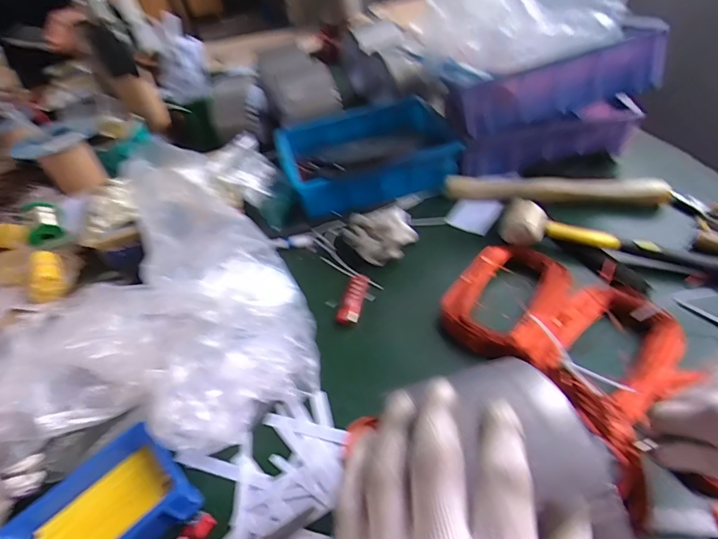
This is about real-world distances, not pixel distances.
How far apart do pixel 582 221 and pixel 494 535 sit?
699mm

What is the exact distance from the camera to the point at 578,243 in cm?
58.8

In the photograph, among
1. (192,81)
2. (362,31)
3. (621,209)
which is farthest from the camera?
(362,31)

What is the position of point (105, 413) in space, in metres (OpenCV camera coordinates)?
(-0.266, 0.151, 0.427)

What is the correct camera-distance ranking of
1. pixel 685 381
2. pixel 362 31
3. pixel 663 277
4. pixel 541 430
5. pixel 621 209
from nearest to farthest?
pixel 541 430, pixel 685 381, pixel 663 277, pixel 621 209, pixel 362 31

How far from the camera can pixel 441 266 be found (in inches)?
23.32

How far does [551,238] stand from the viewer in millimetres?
602

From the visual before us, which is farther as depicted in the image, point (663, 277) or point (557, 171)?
point (557, 171)

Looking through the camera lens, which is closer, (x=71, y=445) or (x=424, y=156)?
(x=71, y=445)

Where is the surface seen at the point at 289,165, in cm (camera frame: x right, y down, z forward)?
(-12.0, -18.0, 70.3)

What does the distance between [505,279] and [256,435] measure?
0.36 meters

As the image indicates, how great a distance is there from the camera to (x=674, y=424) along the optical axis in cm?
28.8

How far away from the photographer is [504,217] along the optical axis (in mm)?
600

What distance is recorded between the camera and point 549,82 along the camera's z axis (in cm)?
61.5

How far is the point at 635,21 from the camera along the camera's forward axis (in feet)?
1.95

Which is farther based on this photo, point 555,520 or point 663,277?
point 663,277

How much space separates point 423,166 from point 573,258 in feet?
0.90

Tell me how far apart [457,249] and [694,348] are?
0.32 metres

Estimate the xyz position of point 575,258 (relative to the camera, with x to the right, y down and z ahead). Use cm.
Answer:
(30.9, -1.5, 58.0)

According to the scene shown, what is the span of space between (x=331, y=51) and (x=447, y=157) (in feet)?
2.86

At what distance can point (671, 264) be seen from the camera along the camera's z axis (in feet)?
1.80

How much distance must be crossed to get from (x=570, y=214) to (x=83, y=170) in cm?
93.1

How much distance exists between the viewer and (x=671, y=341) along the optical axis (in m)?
0.46
